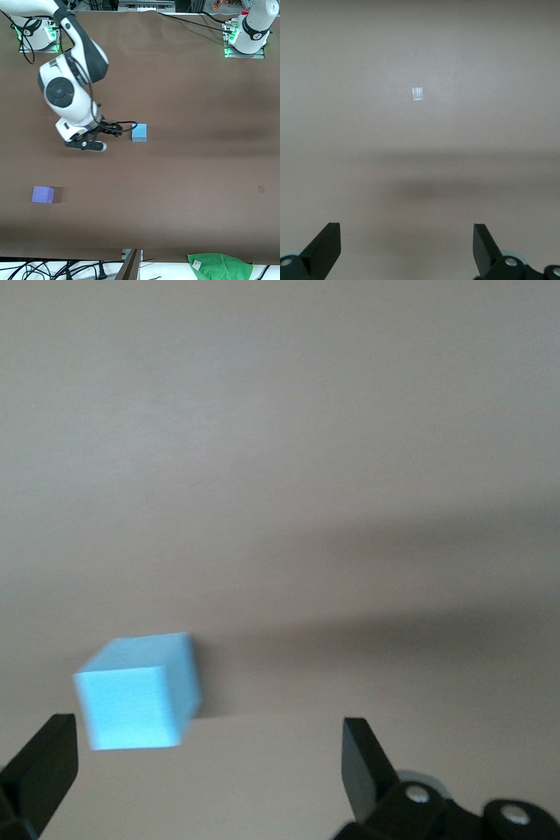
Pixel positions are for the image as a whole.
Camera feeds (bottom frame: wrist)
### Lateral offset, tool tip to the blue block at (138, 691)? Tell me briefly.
56mm to the left or so.

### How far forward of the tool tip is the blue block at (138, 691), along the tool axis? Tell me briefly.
Approximately 123mm.

